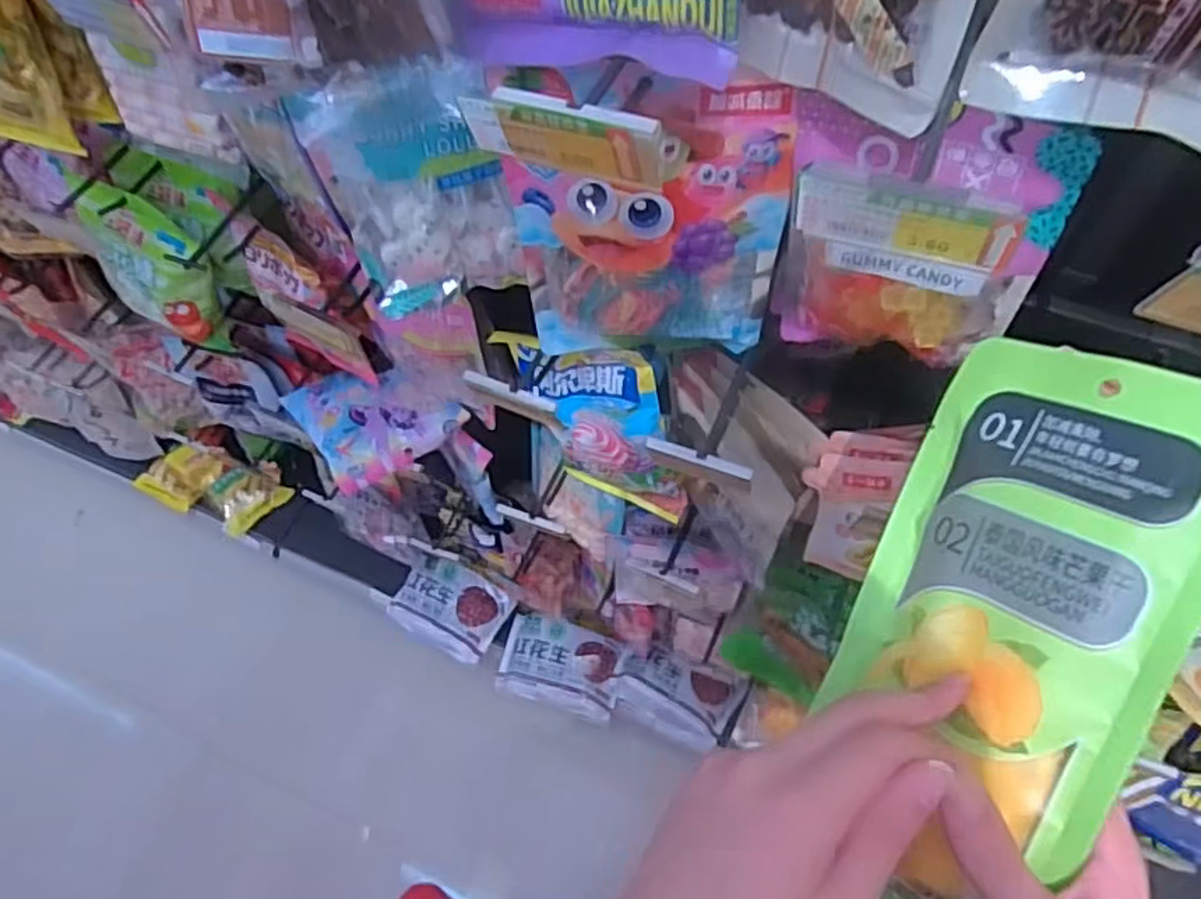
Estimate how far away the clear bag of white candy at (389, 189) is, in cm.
56.2
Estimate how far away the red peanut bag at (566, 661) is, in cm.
134.8
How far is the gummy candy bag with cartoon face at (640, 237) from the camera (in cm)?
51.8
